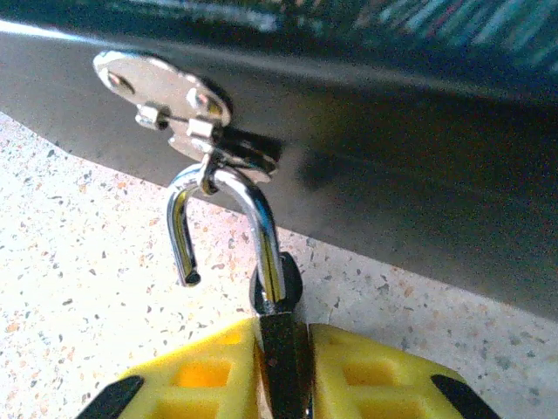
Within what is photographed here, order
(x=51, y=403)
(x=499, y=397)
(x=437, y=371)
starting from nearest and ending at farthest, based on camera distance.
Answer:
(x=437, y=371)
(x=499, y=397)
(x=51, y=403)

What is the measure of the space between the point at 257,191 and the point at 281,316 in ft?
0.090

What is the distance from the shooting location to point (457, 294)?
0.102m

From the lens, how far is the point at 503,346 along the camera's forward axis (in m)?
0.095

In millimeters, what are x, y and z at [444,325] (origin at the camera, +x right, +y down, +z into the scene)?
(48, 33, 100)

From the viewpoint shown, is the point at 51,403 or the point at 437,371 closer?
the point at 437,371

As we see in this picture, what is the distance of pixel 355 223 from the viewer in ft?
0.278

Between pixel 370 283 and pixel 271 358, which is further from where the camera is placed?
pixel 370 283

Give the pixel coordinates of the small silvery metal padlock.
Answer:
[266, 252]

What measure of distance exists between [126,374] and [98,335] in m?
0.070

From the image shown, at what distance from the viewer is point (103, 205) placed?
0.142 meters

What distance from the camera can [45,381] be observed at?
4.77 inches

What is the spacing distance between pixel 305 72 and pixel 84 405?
130 mm

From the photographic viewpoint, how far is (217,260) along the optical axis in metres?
0.122

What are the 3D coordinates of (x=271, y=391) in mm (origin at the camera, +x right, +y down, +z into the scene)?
(-2, 40, 76)

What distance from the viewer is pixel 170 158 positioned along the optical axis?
0.096 metres

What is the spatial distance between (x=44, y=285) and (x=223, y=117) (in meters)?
0.123

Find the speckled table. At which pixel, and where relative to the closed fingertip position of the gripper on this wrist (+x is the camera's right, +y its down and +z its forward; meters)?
[87,278], offset (-0.076, -0.009, 0.039)

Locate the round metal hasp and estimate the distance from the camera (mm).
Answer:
(161, 87), 56 mm

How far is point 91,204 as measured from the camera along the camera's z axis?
0.143m
